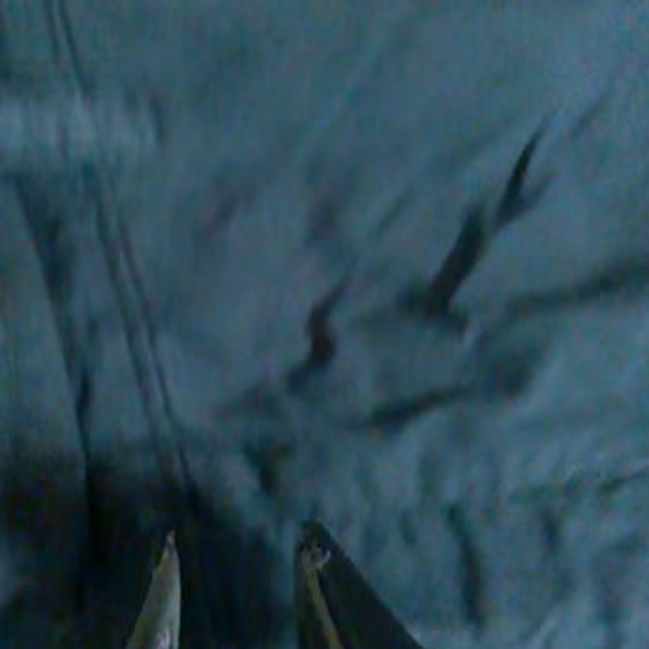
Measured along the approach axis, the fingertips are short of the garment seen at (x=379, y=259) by 62 millimetres.
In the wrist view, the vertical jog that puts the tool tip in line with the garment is 27 millimetres up.
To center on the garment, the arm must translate right.
